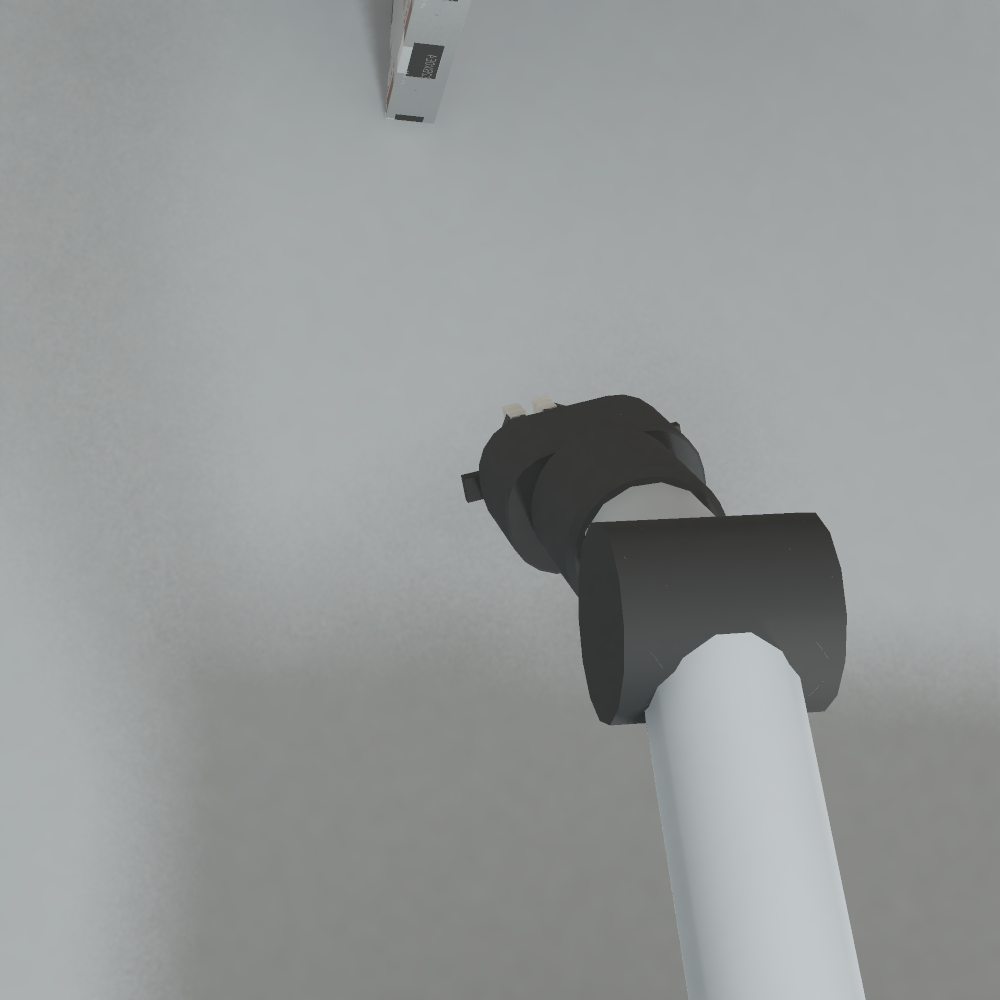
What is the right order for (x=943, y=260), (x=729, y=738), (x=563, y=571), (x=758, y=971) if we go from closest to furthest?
1. (x=758, y=971)
2. (x=729, y=738)
3. (x=563, y=571)
4. (x=943, y=260)

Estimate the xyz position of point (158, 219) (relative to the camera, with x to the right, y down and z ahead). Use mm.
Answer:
(-354, -291, 2136)

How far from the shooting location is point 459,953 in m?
2.003

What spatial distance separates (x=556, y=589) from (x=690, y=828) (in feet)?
4.804

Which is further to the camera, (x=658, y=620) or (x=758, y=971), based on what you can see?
(x=658, y=620)

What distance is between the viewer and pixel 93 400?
207.8 cm

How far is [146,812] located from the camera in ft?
6.524

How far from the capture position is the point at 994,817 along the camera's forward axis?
6.961ft

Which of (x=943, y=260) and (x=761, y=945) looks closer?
(x=761, y=945)

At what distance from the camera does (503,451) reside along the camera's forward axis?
84.3 centimetres

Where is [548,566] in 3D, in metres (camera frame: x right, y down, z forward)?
(0.020, 0.027, 0.831)

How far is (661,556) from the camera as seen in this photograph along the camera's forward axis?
0.676 m

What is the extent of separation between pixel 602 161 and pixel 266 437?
1.577 ft

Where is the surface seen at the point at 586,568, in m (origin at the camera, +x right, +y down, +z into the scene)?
(0.030, 0.024, 0.716)

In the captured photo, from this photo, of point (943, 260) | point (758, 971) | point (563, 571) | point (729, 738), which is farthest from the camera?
point (943, 260)

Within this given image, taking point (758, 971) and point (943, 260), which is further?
point (943, 260)

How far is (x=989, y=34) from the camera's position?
2.346 m

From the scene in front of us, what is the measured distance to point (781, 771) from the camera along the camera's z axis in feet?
2.117

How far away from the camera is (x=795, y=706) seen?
667 millimetres

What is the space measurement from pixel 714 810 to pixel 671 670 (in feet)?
0.172

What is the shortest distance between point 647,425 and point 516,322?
4.445 feet

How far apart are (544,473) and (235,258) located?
1.381m
